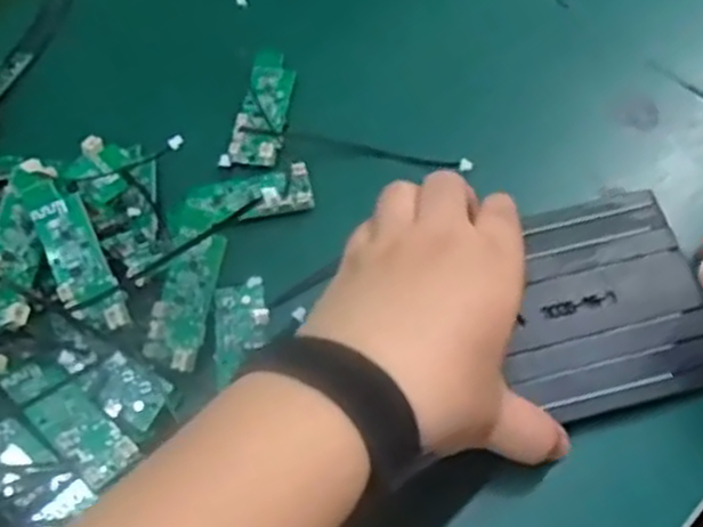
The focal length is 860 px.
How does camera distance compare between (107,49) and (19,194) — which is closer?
(19,194)

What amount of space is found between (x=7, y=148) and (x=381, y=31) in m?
0.214

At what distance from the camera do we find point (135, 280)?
375 millimetres

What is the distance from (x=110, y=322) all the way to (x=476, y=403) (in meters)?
0.161

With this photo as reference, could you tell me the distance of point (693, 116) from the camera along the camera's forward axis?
44.2cm

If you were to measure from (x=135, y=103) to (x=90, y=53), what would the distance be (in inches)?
1.71

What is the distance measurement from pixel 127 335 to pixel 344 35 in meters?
0.221

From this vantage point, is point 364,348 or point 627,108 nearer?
point 364,348

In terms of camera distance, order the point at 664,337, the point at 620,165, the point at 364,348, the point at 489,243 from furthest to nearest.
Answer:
the point at 620,165 → the point at 664,337 → the point at 489,243 → the point at 364,348

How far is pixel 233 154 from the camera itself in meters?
0.432

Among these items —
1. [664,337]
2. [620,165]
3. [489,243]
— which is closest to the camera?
[489,243]

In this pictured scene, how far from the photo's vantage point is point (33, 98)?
1.491 ft

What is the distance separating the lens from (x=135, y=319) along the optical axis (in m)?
0.375

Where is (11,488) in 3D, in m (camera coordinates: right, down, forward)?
(-0.134, 0.089, 0.345)

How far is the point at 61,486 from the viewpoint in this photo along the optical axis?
345 millimetres

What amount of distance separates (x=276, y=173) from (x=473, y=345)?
0.537 ft

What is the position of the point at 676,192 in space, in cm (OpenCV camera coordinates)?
(16.5, -3.6, 43.3)

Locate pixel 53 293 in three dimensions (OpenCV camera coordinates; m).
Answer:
(-0.126, 0.013, 0.369)

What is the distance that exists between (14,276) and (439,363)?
0.186 m

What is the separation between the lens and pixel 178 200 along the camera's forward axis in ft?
1.380

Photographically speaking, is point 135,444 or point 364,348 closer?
point 364,348

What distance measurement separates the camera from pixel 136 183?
1.347 ft

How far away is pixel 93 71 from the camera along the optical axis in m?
0.467
